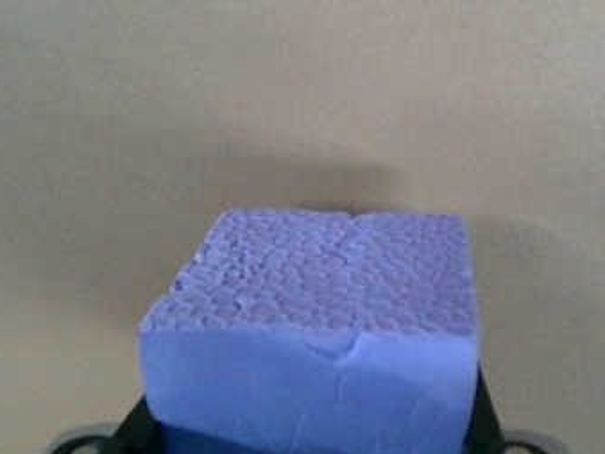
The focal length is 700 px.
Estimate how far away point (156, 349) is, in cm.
12.0
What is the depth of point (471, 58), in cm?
19.9
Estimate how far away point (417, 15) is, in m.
0.198
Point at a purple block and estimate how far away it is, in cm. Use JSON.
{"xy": [308, 353], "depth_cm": 11.7}
